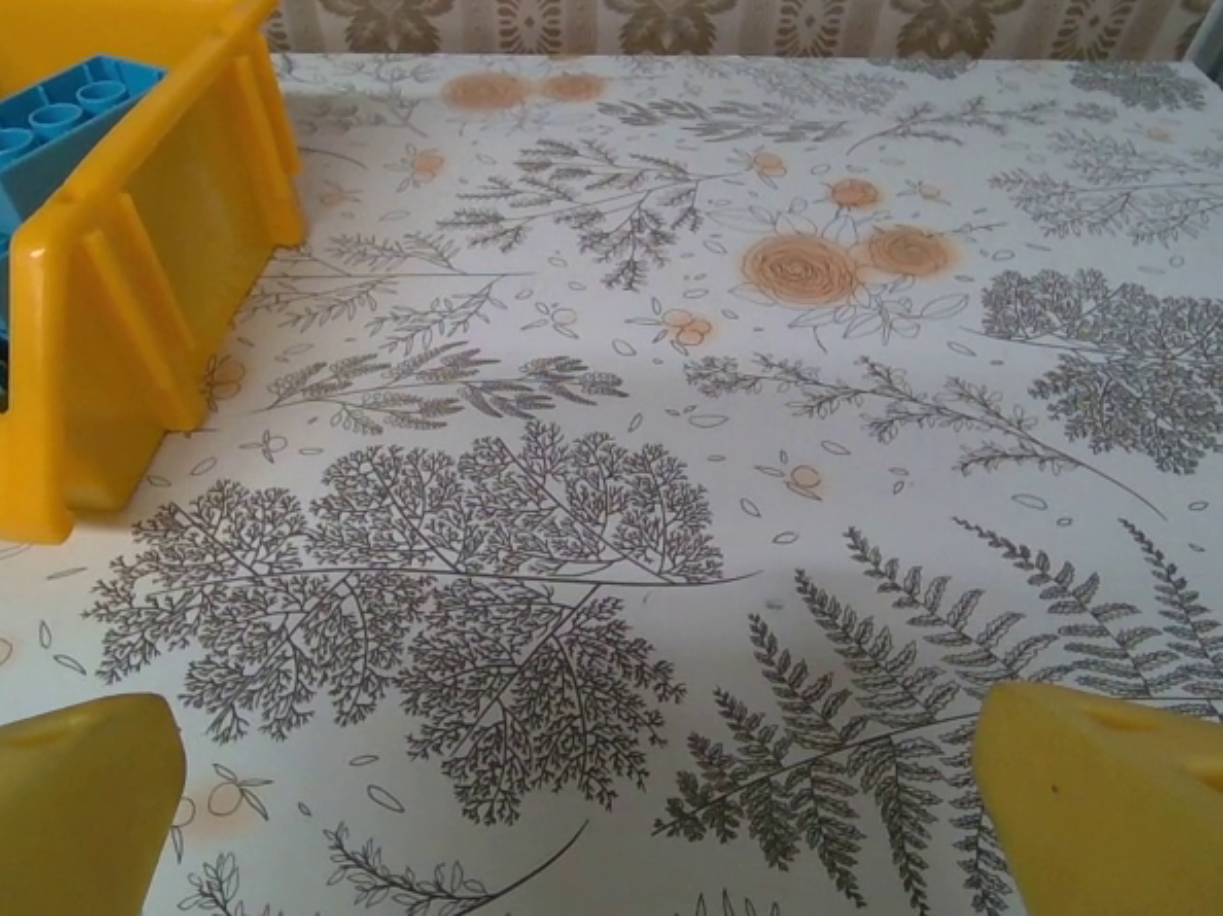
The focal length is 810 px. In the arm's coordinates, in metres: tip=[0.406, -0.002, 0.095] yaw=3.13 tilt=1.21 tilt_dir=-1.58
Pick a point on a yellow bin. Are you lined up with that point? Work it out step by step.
Yellow bin: pixel (136, 262)
Spot straight below the gripper: (585, 905)
Gap right in the image: about -0.103 m
Gap up in the image: about 0.123 m
Image right, in the arm's axes = (cos(yaw), sin(yaw)) = (cos(3.13), sin(3.13)) = (-1.000, 0.012)
Image up, in the arm's axes = (-sin(yaw), cos(yaw)) = (-0.012, -1.000)
Move = gap right * image right + gap up * image up = -0.103 * (-1.000, 0.012) + 0.123 * (-0.012, -1.000) = (0.102, -0.124) m
New position = tip + move = (0.406, -0.002) + (0.102, -0.124) = (0.508, -0.126) m
Distance to move = sqrt(0.102^2 + (-0.124)^2) = 0.161 m
Lined up (within 0.02 m)? 0.161 >= 0.02, so no
